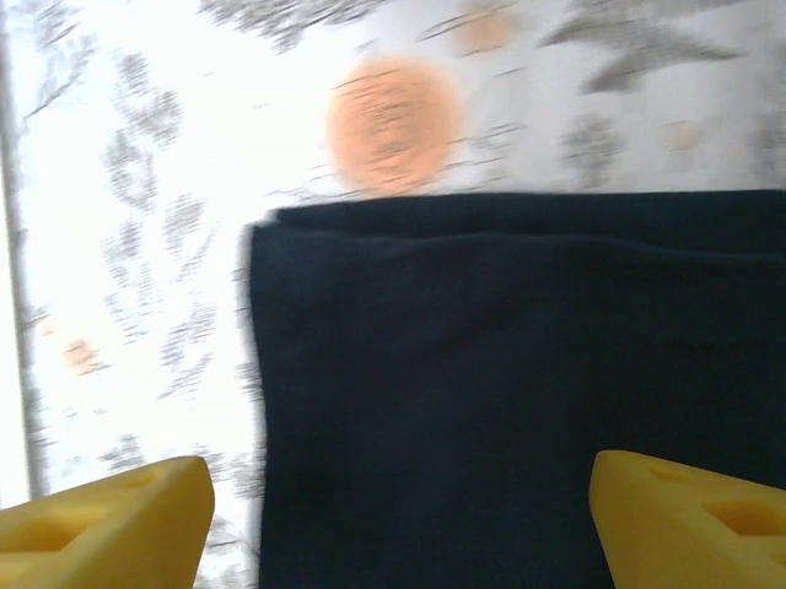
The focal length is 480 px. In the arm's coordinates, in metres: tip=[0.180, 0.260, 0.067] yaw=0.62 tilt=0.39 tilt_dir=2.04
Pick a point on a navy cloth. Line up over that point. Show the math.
Navy cloth: at (462, 344)
Where the gripper would land: (389, 401)
Gap right in the image ≈ 0.022 m
Gap up in the image ≈ 0.017 m
Image right, in the arm's axes = (cos(yaw), sin(yaw)) = (cos(0.62), sin(0.62)) = (0.814, 0.581)
Image up, in the arm's axes = (-sin(yaw), cos(yaw)) = (-0.581, 0.814)
Move = gap right * image right + gap up * image up = 0.022 * (0.814, 0.581) + 0.017 * (-0.581, 0.814) = (0.008, 0.027) m
Goal = tip + move = (0.180, 0.260) + (0.008, 0.027) = (0.188, 0.287) m
Distance to move = sqrt(0.008^2 + 0.027^2) = 0.028 m
Lined up to begin with (within 0.02 m)? 0.028 >= 0.02, so no
